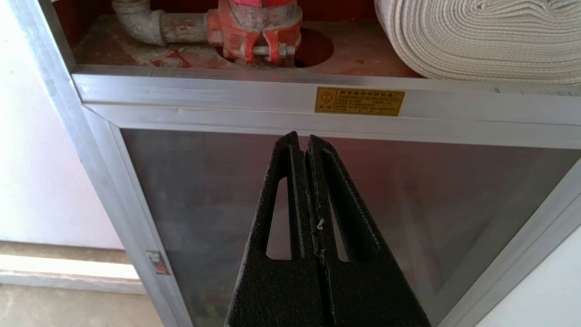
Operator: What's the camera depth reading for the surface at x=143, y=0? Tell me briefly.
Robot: The camera is 42.4 cm from the surface at x=143, y=0.
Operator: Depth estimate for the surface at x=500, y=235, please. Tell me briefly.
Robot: It's 59.8 cm away.
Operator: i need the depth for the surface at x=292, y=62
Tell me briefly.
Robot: I'd estimate 43.3 cm.
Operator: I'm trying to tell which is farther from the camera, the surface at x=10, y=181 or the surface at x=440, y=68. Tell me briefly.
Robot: The more distant is the surface at x=10, y=181.
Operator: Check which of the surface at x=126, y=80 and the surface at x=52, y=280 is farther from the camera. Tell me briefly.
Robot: The surface at x=52, y=280, it's more distant.
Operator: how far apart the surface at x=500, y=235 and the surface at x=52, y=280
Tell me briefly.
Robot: approx 122.3 cm
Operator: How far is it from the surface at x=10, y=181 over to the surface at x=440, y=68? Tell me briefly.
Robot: Roughly 95.9 cm in a straight line.
